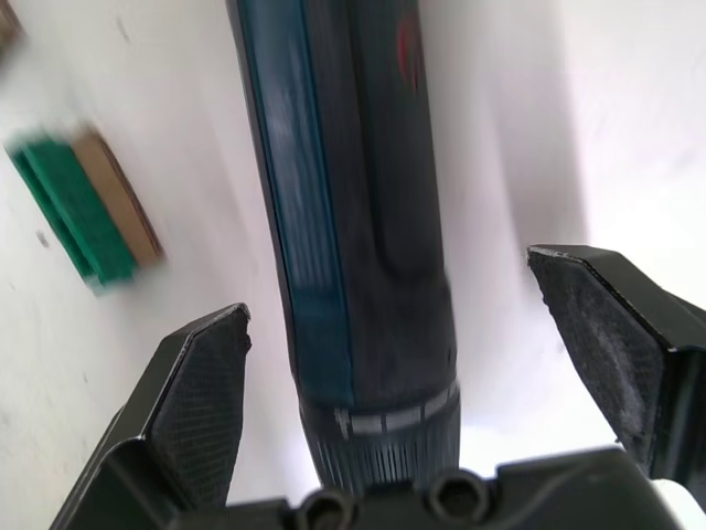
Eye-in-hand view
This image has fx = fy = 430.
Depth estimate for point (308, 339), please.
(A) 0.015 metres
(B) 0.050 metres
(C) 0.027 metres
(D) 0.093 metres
D
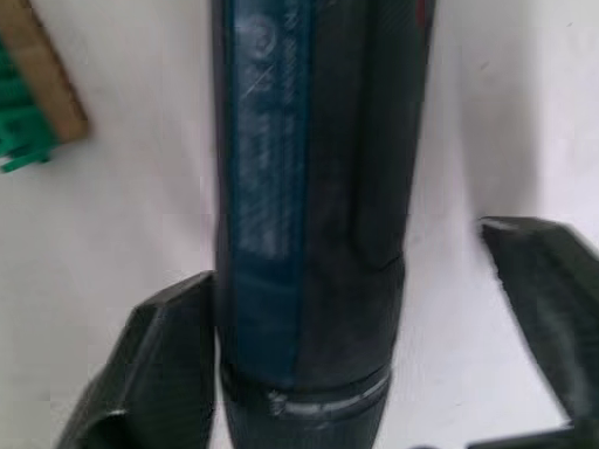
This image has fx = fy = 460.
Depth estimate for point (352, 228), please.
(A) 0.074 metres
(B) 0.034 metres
A
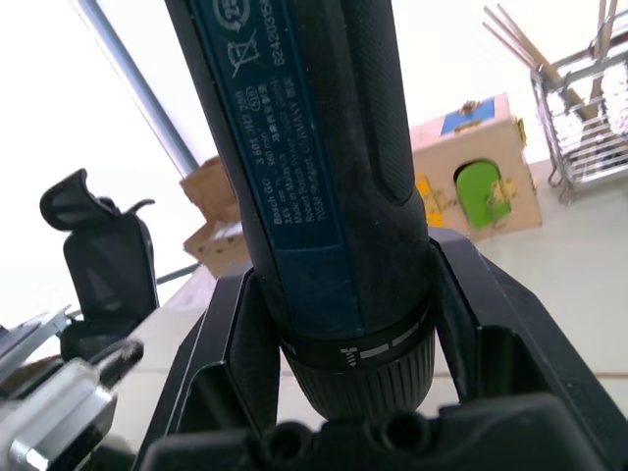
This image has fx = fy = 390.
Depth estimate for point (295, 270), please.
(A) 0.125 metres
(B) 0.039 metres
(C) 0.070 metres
C
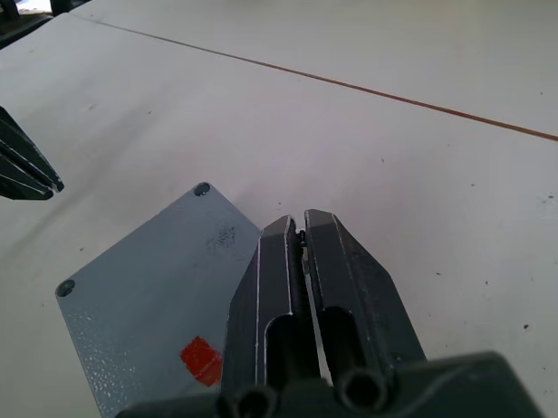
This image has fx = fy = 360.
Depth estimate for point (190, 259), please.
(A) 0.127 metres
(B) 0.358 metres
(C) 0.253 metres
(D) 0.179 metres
A
